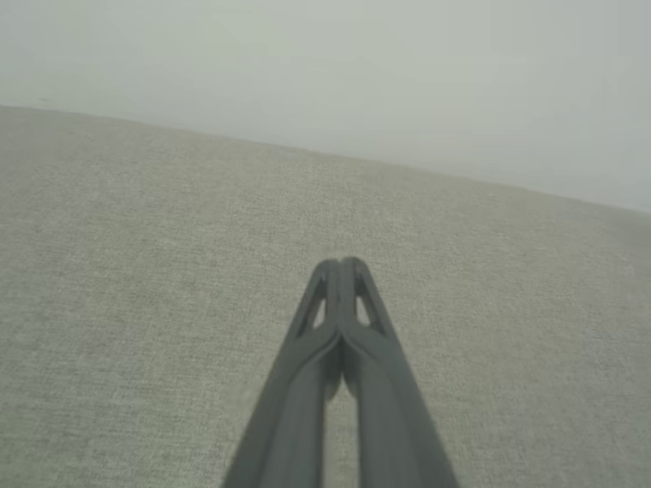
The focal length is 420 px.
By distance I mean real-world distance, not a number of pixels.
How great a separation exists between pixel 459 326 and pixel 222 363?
0.138 meters

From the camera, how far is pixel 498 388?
0.720 feet

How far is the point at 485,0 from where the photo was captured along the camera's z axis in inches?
19.55

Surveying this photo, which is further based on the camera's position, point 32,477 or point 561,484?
point 561,484

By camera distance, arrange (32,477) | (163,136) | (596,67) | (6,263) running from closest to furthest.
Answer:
1. (32,477)
2. (6,263)
3. (163,136)
4. (596,67)

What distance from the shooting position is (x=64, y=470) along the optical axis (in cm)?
16.4

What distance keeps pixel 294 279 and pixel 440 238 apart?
0.129 metres

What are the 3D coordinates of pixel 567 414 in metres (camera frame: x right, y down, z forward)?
(0.128, 0.091, 0.213)

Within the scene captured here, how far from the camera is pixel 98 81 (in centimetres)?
58.4

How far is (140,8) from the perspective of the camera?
0.525 metres

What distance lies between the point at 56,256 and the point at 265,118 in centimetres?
40.4

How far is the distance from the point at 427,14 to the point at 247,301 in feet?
1.478

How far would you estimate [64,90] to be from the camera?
0.594 metres

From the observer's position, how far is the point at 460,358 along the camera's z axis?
0.759 ft

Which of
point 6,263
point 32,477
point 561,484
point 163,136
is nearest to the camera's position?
point 32,477

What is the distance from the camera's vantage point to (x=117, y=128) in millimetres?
414

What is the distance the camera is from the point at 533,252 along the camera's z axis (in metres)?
0.330

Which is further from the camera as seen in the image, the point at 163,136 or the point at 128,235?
the point at 163,136

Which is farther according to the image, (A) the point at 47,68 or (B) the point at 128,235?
(A) the point at 47,68

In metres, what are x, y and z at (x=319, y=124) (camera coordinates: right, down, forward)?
(-0.008, -0.172, 0.603)

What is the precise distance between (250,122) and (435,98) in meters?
0.262

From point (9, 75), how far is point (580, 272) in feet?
2.385

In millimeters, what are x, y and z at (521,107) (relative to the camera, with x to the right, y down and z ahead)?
(278, -196, 575)
